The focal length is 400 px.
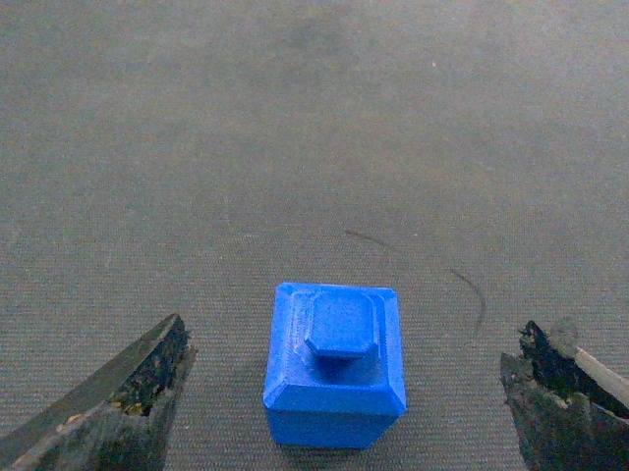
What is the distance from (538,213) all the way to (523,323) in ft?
0.321

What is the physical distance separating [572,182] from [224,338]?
0.934ft

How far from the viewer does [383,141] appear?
32.8cm

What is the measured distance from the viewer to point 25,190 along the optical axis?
268 mm

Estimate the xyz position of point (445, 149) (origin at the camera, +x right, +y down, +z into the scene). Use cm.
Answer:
(10.1, -7.9, 32.6)

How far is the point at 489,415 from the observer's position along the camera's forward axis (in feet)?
0.633

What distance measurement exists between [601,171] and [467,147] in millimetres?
110

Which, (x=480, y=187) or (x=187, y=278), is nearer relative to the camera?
(x=187, y=278)

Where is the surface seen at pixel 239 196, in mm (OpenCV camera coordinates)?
(-57, -34, 275)

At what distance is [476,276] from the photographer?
0.245 metres

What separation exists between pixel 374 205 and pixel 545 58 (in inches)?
13.36

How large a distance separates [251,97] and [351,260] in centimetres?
20.0

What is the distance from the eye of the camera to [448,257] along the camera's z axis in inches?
9.96

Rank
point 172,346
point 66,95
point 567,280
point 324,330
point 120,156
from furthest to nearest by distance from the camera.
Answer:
1. point 66,95
2. point 120,156
3. point 567,280
4. point 324,330
5. point 172,346

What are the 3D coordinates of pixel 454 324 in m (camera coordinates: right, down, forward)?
(0.074, 0.045, 0.223)

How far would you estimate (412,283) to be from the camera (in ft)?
0.784

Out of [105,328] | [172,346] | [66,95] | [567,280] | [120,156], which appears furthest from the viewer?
[66,95]

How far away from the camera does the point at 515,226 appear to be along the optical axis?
27.5 cm

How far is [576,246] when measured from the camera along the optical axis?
0.266m

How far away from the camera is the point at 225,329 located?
21.3 cm

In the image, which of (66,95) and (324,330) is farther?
(66,95)

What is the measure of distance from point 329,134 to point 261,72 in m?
0.120
